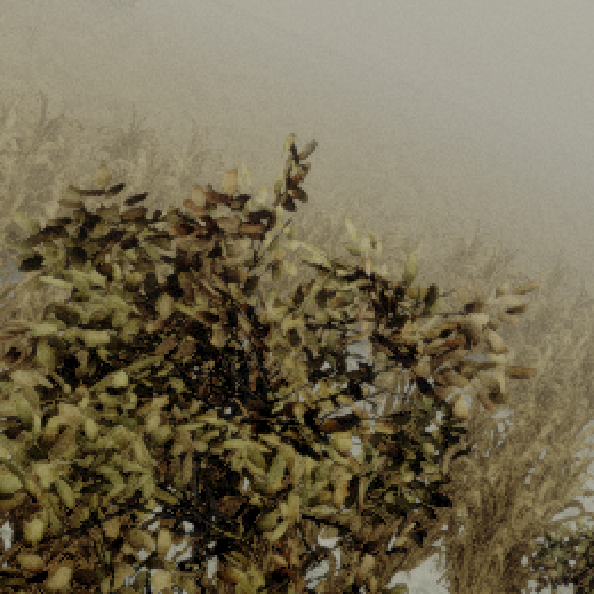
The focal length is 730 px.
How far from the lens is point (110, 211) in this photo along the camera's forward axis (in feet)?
14.7

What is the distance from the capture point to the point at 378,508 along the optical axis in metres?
5.53

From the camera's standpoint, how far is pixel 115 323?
4.29 metres

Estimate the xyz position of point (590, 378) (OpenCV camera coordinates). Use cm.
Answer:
(452, 117, 1119)

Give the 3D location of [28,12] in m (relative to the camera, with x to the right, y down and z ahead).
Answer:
(-7.90, -8.52, 21.24)

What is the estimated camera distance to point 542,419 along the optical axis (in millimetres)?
9155

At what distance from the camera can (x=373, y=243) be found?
517 cm

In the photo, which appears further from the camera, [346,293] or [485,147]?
[485,147]

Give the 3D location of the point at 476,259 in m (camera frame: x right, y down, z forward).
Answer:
(3.54, -0.81, 14.11)

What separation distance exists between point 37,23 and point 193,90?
4.61m

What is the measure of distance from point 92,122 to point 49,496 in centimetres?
1337

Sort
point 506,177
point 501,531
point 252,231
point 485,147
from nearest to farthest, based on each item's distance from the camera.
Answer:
point 252,231, point 501,531, point 506,177, point 485,147

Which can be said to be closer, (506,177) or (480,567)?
(480,567)

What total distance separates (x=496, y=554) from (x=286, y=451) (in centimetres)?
425

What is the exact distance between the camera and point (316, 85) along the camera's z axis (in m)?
34.7

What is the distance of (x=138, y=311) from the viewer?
166 inches

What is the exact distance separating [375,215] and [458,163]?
14504mm

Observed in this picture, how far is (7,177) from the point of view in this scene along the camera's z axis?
9.92 meters

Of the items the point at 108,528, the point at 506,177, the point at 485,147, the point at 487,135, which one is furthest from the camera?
the point at 487,135

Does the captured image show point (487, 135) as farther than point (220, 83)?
Yes

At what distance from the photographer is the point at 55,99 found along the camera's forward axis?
15.4 metres
